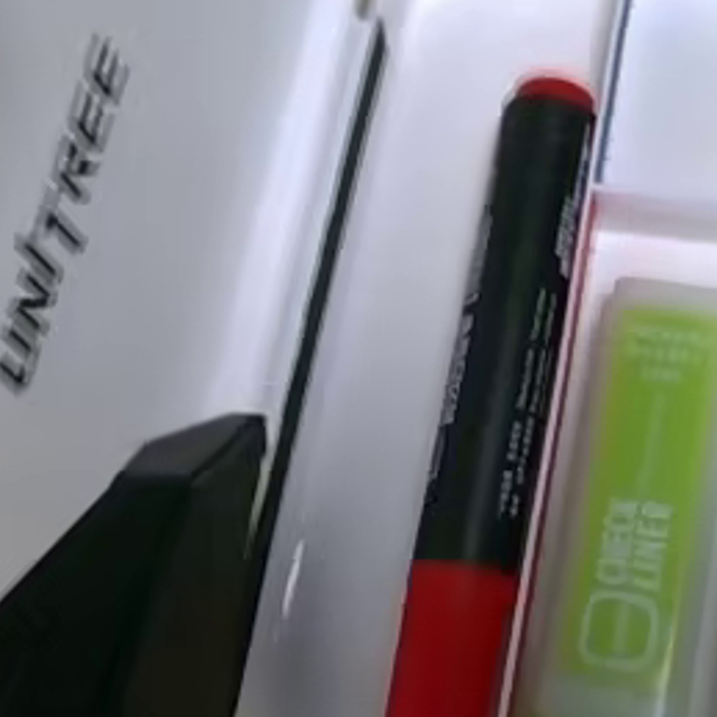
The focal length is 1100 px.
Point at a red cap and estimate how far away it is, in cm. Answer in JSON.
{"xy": [452, 665], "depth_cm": 17.8}
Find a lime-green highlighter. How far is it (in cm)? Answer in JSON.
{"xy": [640, 566], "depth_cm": 17.9}
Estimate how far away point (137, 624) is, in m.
0.09
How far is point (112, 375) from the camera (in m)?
0.17
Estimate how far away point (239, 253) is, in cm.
19.6
